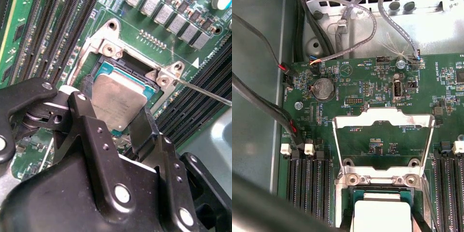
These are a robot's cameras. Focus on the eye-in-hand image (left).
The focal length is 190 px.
Compute the depth of the spot at <3, 58> in camera coordinates. Round it.
Approximately 10 cm
Please tell me the depth of the spot at <211, 115> as seen from the camera. Round it.
Approximately 17 cm
Which is closer to the camera if you compare the spot at <201, 165> and the spot at <49, 74>?
The spot at <201, 165>
The black square socket at pixel <122, 61> is how far from the spot at <201, 165>? Round it.
Approximately 8 cm
Which is closer: the black square socket at pixel <122, 61>, the spot at <209, 206>?
The spot at <209, 206>
What's the straight distance from the spot at <209, 206> over to the spot at <211, 115>? Round it.
Approximately 9 cm
What's the distance to the spot at <151, 160> from the camera position? Round it.
Approximately 11 cm
